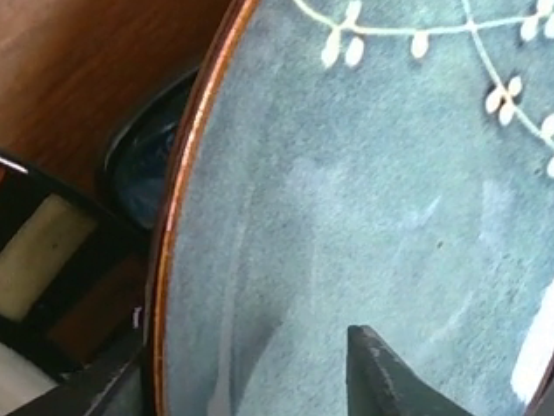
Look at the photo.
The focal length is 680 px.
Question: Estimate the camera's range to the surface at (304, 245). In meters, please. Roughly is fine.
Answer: About 0.17 m from the camera.

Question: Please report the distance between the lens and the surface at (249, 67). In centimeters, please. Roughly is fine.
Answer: It's about 13 cm away.

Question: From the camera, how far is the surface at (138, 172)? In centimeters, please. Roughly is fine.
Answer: Around 15 cm.

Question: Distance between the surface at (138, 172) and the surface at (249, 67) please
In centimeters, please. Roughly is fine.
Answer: 4 cm

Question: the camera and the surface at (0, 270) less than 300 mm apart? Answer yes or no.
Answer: yes

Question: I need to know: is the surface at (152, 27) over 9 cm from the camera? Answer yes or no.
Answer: yes

